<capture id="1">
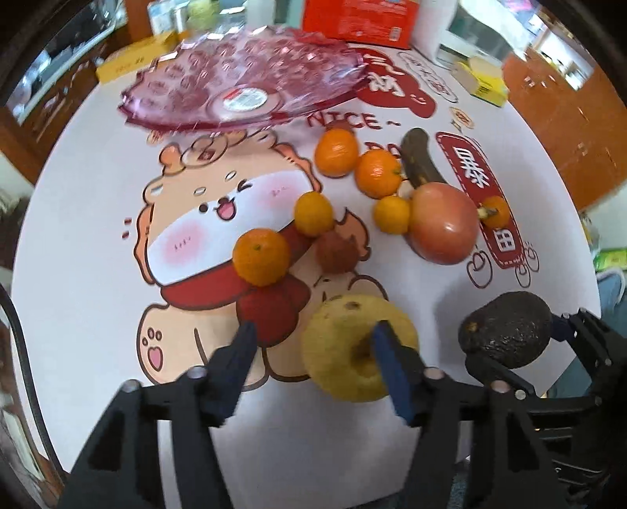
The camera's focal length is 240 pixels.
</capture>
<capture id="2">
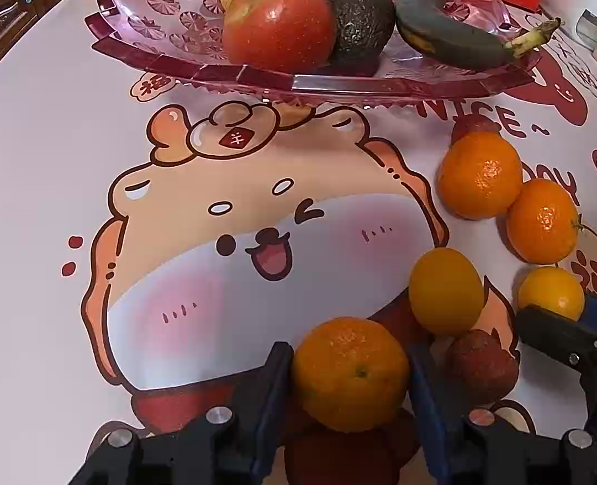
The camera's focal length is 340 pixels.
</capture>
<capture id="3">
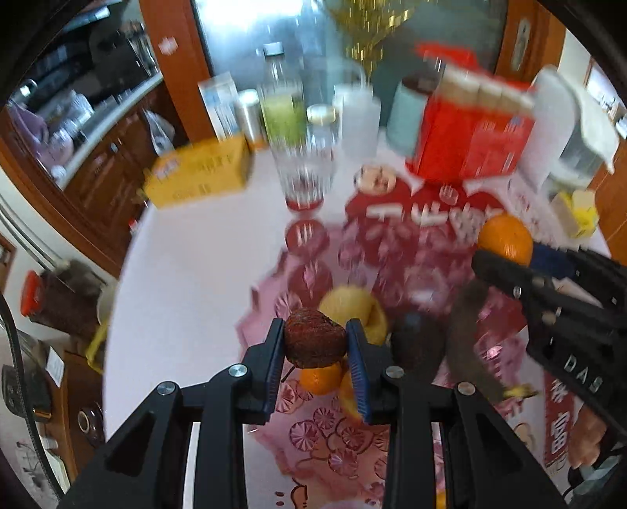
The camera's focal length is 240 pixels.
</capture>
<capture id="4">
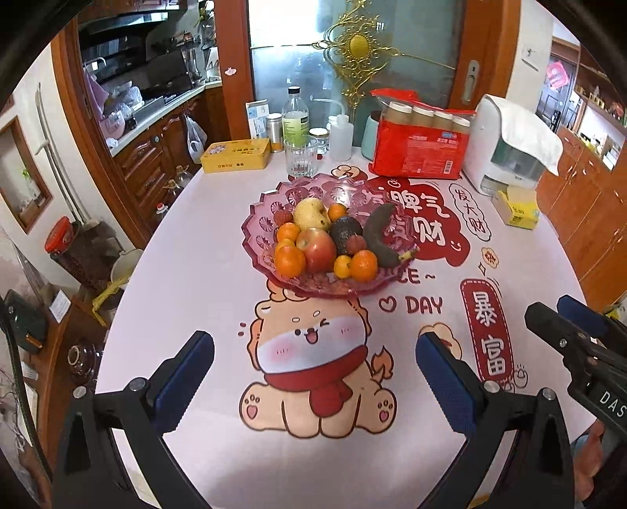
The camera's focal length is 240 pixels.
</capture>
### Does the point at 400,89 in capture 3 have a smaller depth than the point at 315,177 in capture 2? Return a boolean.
False

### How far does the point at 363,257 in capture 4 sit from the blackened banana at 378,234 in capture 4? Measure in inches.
Roughly 2.8 in

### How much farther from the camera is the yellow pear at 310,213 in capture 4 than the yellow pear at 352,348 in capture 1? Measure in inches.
10.6 in

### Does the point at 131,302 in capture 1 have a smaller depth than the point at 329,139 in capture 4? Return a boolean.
True

